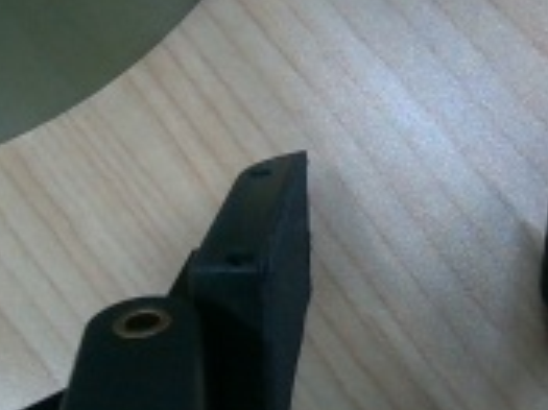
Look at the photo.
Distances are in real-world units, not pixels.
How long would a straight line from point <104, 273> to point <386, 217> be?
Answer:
4.7 cm
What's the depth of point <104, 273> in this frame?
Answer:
11.7 cm
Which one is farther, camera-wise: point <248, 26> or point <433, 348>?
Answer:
point <248, 26>
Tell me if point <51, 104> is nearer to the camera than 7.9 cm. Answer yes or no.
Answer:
no
